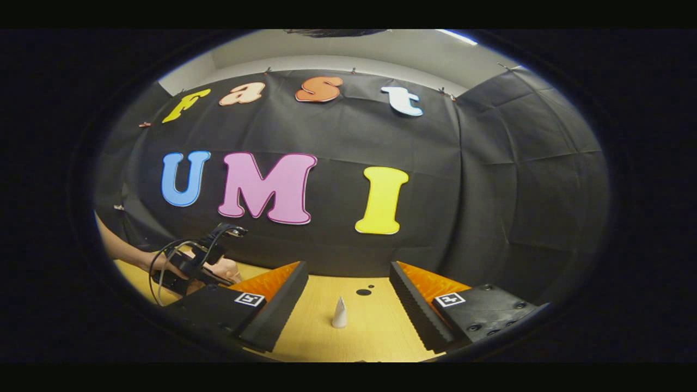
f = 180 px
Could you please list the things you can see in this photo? I can see colourful letters on a black cloth backdrop, a wooden-looking table with a small pale cone-shaped object on it, two gripper jaws, and a person's arm beside a black device with cables.
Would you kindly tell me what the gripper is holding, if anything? Nothing; its jaws are open.
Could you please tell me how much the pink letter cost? I'm sorry, but the photo can't show what the pink letter cost.
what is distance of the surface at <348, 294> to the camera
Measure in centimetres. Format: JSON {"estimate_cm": 54.1}
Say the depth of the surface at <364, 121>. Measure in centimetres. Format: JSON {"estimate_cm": 62.9}
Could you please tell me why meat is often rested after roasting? Resting lets the juices settle back through the meat, so less is lost when it is carved.
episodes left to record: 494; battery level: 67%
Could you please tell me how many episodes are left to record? There are 494 episodes left to record.
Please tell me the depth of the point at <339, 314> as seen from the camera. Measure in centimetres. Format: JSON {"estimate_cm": 34.7}
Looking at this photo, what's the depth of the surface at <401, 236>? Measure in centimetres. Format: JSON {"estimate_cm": 62.5}
